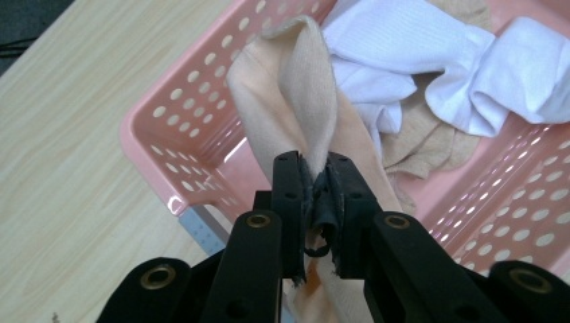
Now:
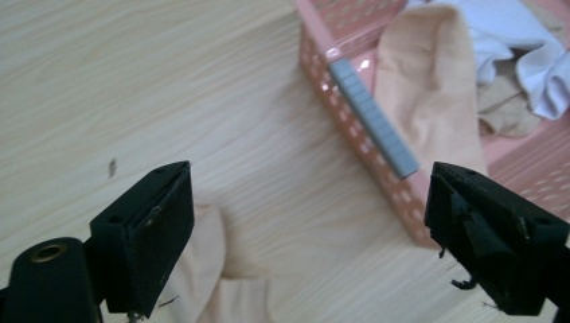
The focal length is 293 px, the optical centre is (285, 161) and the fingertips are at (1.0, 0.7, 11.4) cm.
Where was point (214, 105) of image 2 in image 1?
[130, 228]
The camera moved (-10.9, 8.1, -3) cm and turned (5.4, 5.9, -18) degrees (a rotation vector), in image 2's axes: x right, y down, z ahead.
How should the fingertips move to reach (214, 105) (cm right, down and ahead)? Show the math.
In image 1: (130, 228)
Lens distortion: small
Without the rotation = (130, 228) rotated by (-5.4, -5.9, 18) degrees = (67, 202)
Parallax in x = 67 - 214 = -147 px
Pixels from centre = 67 - 285 = -218 px
Depth = (focal length * move right - pixels from centre * move ahead) / parallax = (293 * (-10.9) - (-218) * (-3)) / (-147) = (-3193.7 - 654) / (-147) = -3847.7 / (-147) = 26.2 cm
Right of the camera = (x - centre x) * depth / focal length = (214 - 285) * 26.2 / 293 = -6.3 cm
Down from the camera = (y - centre y) * depth / focal length = (105 - 161) * 26.2 / 293 = -5.0 cm
Offset = (right, down, depth) - fingertips = (-6.3, -5.0, 26.2) - (1.0, 0.7, 11.4) = (-7.3, -5.7, 14.8) cm
Between the fingers? no
